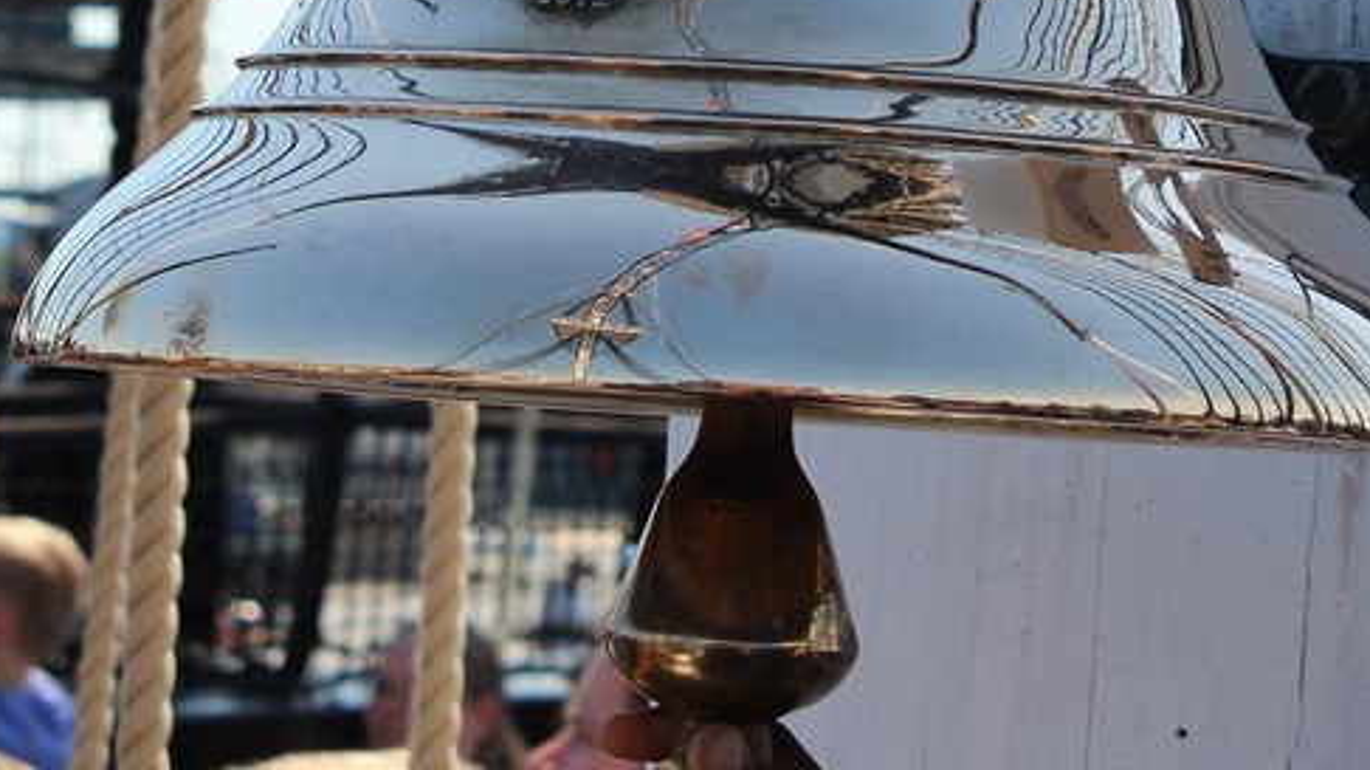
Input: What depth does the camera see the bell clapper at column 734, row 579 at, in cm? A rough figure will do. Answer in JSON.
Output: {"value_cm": 182}
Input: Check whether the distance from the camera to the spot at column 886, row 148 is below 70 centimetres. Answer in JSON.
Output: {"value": false}
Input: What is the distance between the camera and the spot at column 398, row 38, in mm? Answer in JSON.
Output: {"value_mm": 1746}
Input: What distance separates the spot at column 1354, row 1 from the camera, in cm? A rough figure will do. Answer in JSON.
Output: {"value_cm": 211}
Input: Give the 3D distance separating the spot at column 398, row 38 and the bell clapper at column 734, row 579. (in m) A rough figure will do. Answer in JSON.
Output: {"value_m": 0.21}
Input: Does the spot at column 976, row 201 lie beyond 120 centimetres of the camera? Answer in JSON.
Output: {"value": true}
